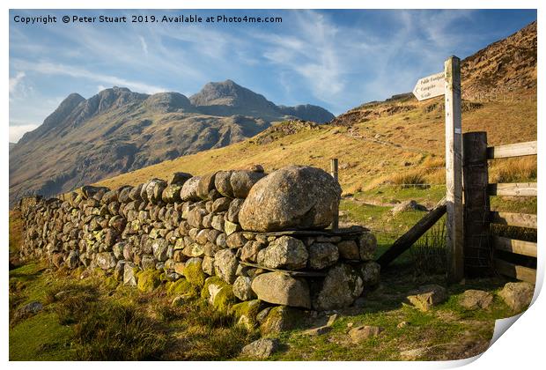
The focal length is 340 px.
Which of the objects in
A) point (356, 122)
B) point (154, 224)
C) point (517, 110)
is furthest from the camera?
point (356, 122)

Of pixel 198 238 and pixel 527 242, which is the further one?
pixel 198 238

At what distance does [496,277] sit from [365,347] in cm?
243

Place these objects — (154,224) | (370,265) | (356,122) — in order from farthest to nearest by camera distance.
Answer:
(356,122), (154,224), (370,265)

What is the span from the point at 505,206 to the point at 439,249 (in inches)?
161

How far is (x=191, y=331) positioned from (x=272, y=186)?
223 cm

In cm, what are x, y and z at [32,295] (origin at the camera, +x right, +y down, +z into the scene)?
(-549, 252, 774)

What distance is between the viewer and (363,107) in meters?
61.7

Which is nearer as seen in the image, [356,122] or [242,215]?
[242,215]

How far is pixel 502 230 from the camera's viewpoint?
202 inches

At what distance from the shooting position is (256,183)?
16.6 ft

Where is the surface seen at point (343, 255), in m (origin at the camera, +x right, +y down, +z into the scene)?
(0.98, 0.98, 4.74)

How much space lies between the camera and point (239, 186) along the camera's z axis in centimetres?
543

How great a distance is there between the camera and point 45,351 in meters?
4.56

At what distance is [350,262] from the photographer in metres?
4.79

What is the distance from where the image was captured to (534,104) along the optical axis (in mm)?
25766

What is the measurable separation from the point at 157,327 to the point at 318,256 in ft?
8.39

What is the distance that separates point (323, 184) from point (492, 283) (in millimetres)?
2598

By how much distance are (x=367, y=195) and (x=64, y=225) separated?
10.8m

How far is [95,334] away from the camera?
4.62 m

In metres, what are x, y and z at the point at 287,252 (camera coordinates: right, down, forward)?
(0.19, 0.88, 4.41)

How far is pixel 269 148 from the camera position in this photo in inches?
1791

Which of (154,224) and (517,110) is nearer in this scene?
(154,224)
